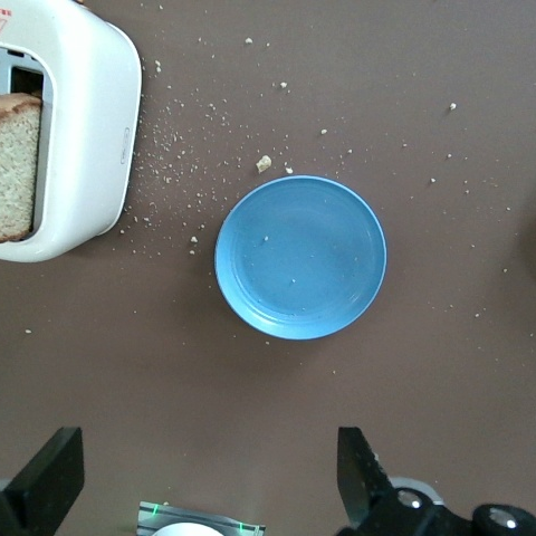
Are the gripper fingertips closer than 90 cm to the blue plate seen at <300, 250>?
Yes

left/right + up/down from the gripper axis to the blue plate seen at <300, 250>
3.3 in right and 2.3 in up

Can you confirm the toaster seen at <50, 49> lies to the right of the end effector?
No

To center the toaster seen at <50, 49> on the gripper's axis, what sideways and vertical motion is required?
5.1 in left and 8.4 in up

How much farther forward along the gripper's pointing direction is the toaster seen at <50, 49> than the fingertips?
Approximately 6.9 in

